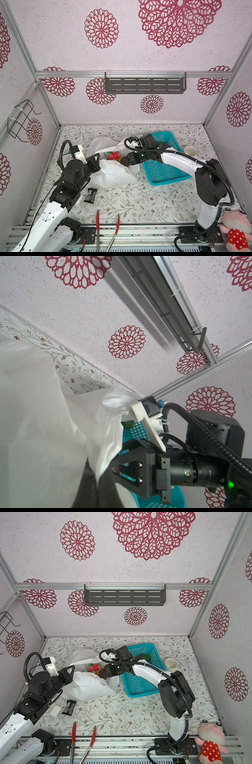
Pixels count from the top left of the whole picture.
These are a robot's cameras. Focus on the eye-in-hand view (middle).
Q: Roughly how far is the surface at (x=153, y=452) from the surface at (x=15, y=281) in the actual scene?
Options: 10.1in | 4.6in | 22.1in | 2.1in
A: 22.1in
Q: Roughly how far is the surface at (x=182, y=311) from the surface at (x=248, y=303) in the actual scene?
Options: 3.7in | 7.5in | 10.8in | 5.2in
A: 10.8in
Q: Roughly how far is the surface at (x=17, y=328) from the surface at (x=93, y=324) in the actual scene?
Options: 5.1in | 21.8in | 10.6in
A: 10.6in
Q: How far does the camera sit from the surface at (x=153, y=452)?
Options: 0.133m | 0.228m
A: 0.228m
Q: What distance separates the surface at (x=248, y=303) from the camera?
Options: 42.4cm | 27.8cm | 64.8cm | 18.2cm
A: 64.8cm
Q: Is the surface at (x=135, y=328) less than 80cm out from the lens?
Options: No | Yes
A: Yes
